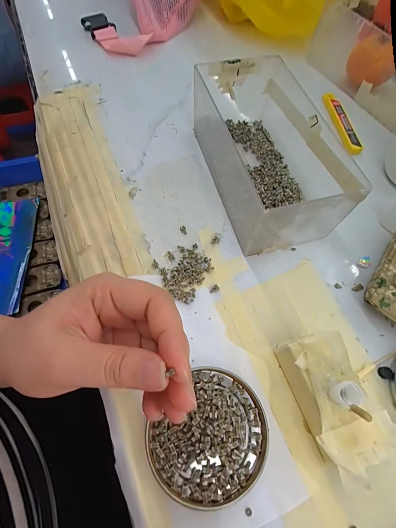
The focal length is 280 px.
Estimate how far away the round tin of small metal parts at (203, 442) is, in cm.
18.6
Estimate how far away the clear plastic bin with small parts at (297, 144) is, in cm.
26.5
